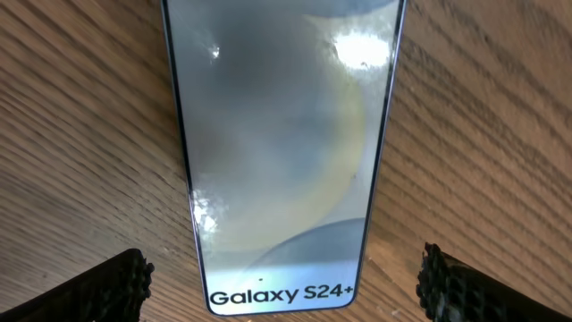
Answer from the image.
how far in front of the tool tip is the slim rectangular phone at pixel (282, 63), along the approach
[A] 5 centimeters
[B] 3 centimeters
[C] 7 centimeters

[B]

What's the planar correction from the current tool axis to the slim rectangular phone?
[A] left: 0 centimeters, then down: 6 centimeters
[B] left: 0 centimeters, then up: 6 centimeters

[B]

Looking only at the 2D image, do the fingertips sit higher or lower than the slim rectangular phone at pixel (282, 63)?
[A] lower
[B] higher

[A]

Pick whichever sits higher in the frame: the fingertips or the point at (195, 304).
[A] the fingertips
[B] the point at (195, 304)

[A]

